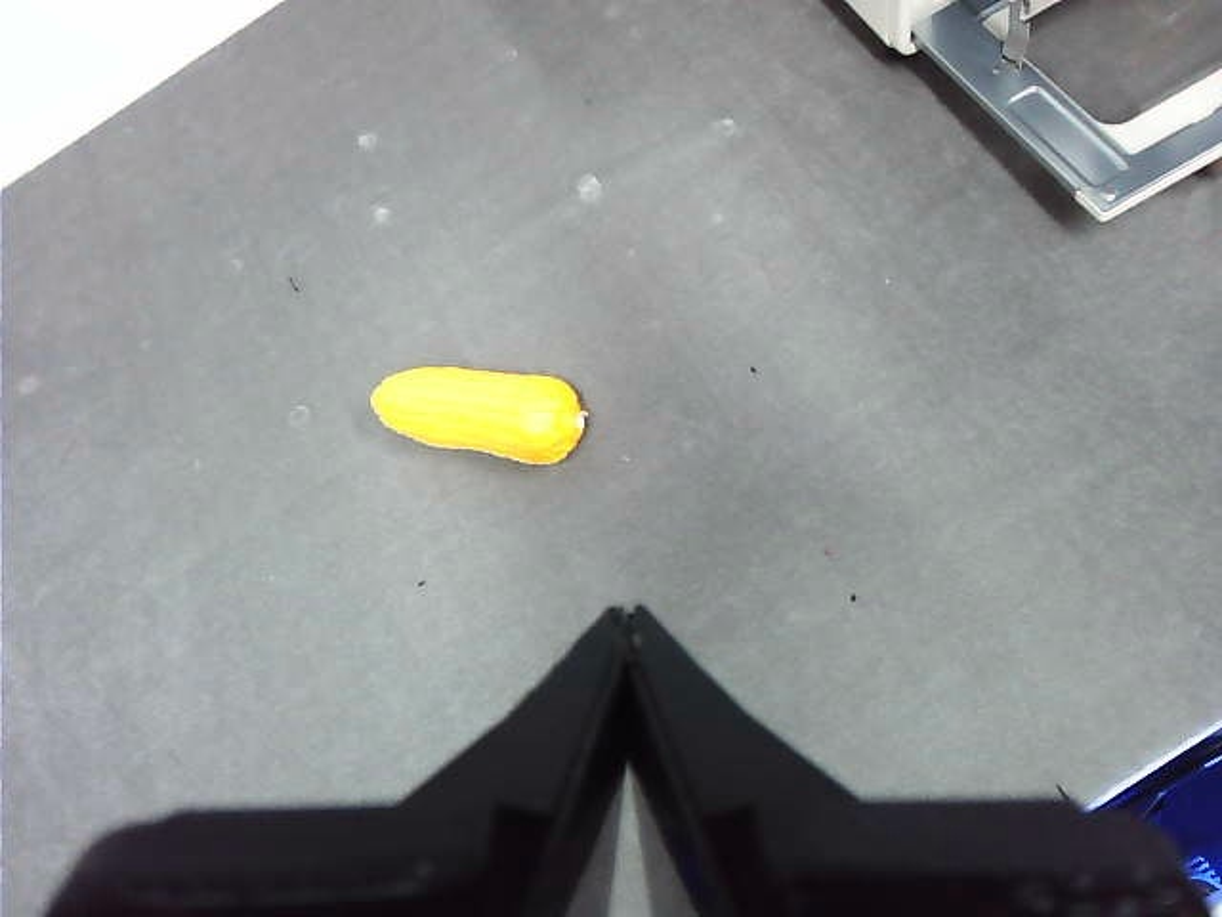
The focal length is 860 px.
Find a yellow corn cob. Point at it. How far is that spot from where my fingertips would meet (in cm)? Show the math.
Where the fingertips would meet: at (632, 668), depth ≈ 12.3 cm
Yellow corn cob: at (510, 415), depth ≈ 45.7 cm
Forward = object depth - fingertip depth = 45.7 - 12.3 = 33.4 cm
Right of the fingertips ≈ -6.1 cm
Down from the fingertips ≈ -5.3 cm
Straight-line distance = √(forward² + right² + down²) = √(33.4² + (-6.1)² + (-5.3)²) = 34.4 cm
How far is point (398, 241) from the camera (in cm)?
58.0
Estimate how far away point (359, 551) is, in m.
0.50
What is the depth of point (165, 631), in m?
0.51
